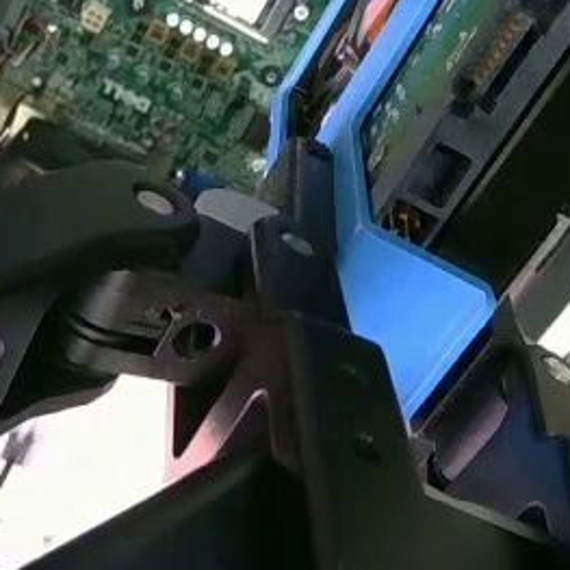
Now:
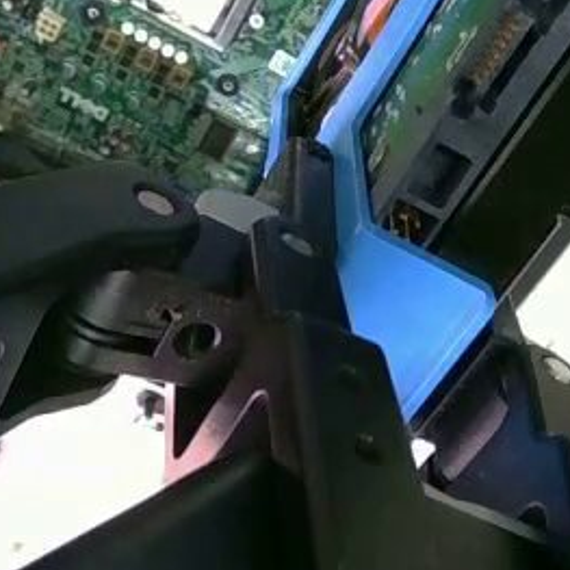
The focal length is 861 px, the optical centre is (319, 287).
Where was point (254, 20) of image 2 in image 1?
[299, 12]
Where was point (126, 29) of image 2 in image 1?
[171, 20]
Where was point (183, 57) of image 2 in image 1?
[227, 48]
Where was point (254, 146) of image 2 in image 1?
hidden
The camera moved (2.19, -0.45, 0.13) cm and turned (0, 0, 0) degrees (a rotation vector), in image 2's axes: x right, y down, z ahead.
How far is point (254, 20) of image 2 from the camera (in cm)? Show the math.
Same point in image 1: (299, 12)
Lens distortion: small
Corrected for the turn = (299, 12) rotated by (0, 0, 0) degrees = (299, 12)
Shift in x = 299 - 254 = 45 px
Pixels from centre = 299 - 319 = -20 px
Depth = (focal length * move right - pixels from centre * move ahead) / shift = (861 * 2.19 - (-20) * 0.13) / 45 = (1885.59 - (-2.6)) / 45 = 1888.19 / 45 = 42.0 cm
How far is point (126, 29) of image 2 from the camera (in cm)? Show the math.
Same point in image 1: (171, 20)
Lens distortion: small
Corrected for the turn = (171, 20) rotated by (0, 0, 0) degrees = (171, 20)
Shift in x = 171 - 126 = 45 px
Pixels from centre = 171 - 319 = -148 px
Depth = (focal length * move right - pixels from centre * move ahead) / shift = (861 * 2.19 - (-148) * 0.13) / 45 = (1885.59 - (-19.24)) / 45 = 1904.83 / 45 = 42.3 cm
